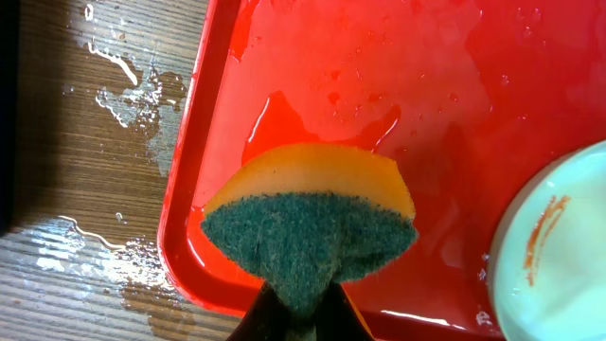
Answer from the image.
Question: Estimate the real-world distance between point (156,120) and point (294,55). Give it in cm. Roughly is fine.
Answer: Around 9cm.

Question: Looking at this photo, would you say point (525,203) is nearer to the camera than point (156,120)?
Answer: no

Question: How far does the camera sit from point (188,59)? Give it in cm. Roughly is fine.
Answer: Roughly 18cm from the viewpoint.

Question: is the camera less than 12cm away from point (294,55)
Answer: no

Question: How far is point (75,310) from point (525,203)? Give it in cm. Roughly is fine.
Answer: Around 32cm.

